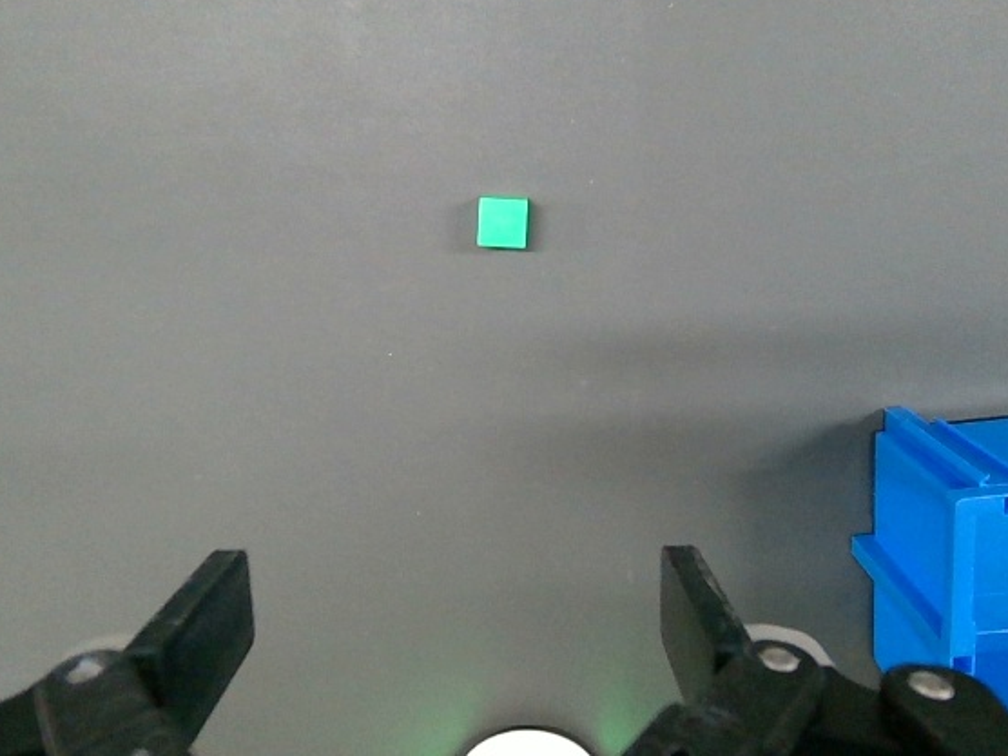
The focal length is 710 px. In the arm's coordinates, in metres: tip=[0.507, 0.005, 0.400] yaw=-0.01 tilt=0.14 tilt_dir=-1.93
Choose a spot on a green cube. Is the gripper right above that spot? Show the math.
Green cube: pixel (503, 216)
Spot straight below the gripper: (513, 295)
Gap right in the image: about -0.007 m
Gap up in the image: about 0.063 m
Image right, in the arm's axes = (cos(yaw), sin(yaw)) = (cos(-0.01), sin(-0.01)) = (1.000, -0.010)
Image up, in the arm's axes = (-sin(yaw), cos(yaw)) = (0.010, 1.000)
Move = gap right * image right + gap up * image up = -0.007 * (1.000, -0.010) + 0.063 * (0.010, 1.000) = (-0.006, 0.063) m
Goal = tip + move = (0.507, 0.005) + (-0.006, 0.063) = (0.501, 0.068) m
Distance to move = sqrt((-0.006)^2 + 0.063^2) = 0.063 m
Lined up (within 0.02 m)? 0.063 >= 0.02, so no
